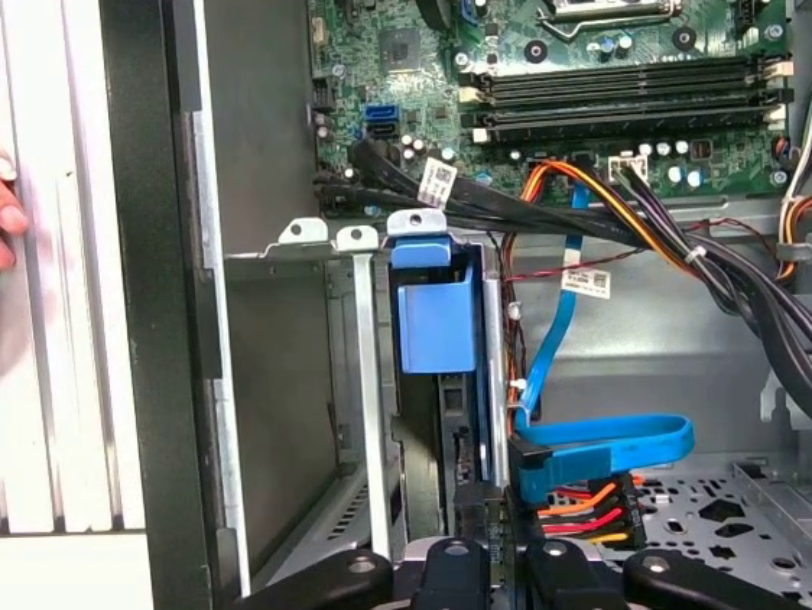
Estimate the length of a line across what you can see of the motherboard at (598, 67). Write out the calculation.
Physical span: about 24.0 cm
Edge pixels: (312, 67), (791, 67)
Span in pixels = 791 - 312 = 479 px
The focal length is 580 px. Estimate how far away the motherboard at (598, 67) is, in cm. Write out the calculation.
Depth = focal length * physical span / span in pixels = 580 * 24.0 / 479 = 29.1 cm
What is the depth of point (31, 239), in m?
0.35
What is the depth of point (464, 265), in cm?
18.0
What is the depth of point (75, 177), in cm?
34.8
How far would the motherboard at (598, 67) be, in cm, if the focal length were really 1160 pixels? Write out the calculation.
Depth = focal length * physical span / span in pixels = 1160 * 24.0 / 479 = 58.1 cm
